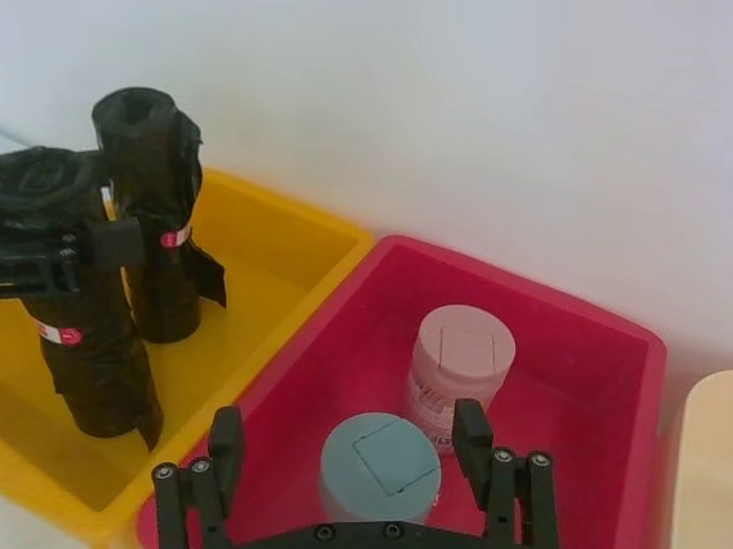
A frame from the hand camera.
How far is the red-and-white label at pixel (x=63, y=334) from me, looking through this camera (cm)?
Approximately 23.5 centimeters
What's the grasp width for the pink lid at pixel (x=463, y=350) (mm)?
Approximately 49 millimeters
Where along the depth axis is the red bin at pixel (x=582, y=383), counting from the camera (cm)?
Approximately 31.5 centimeters
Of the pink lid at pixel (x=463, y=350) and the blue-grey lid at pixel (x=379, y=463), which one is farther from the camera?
The pink lid
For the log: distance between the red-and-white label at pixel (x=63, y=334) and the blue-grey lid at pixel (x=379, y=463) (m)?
Approximately 0.157 meters
